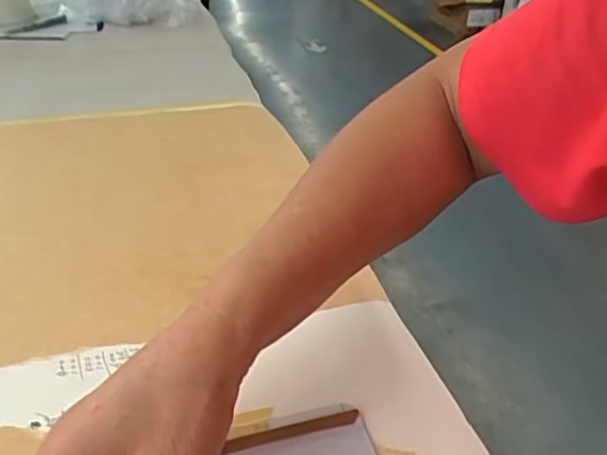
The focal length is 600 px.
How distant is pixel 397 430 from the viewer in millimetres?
326

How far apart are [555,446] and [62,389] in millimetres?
1153

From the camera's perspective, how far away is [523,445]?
1242 mm

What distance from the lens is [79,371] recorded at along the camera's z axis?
35.0cm

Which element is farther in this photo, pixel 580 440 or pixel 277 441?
pixel 580 440

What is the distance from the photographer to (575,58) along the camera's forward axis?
0.285 metres

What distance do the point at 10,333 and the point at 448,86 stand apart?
0.312 metres

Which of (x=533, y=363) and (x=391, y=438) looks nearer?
(x=391, y=438)

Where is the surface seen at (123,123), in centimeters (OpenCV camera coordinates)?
(-18.9, -10.9, 62.6)

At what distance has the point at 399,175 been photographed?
1.091 ft

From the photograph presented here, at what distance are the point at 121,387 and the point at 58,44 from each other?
71.8 centimetres

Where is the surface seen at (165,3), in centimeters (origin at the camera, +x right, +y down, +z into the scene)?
(-20.4, -33.2, 88.0)

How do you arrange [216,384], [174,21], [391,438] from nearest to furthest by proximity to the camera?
[216,384], [391,438], [174,21]

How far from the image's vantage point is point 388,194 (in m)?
0.333

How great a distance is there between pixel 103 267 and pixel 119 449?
21.4cm

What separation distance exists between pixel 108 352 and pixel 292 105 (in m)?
2.261

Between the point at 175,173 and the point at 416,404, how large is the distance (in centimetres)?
31.9

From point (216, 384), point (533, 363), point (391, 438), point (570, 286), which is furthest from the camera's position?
point (570, 286)

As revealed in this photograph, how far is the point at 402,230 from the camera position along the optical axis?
14.22 inches

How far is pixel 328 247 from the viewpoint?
12.19 inches

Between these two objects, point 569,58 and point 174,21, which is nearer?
point 569,58

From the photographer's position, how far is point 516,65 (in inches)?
12.39

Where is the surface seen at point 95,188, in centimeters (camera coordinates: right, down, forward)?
(-18.1, -3.4, 52.0)
